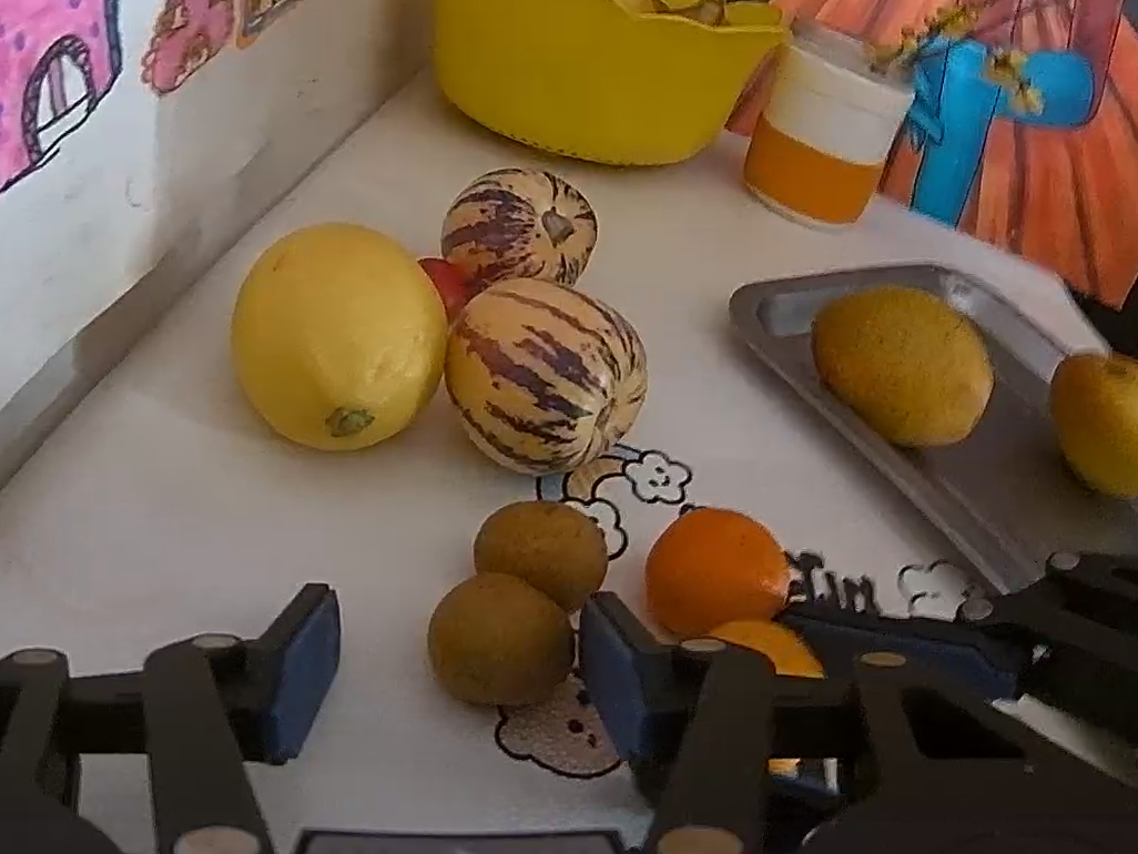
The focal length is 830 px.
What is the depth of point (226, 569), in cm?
17.1
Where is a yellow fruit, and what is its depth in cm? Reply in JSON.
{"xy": [337, 329], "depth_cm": 18.7}
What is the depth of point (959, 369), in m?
0.24
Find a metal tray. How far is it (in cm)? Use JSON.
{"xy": [1003, 495], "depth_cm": 25.8}
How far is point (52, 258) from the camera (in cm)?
15.9
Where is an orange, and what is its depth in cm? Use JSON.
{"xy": [713, 570], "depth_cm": 17.5}
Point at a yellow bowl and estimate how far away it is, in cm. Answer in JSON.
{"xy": [559, 69], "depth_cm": 35.9}
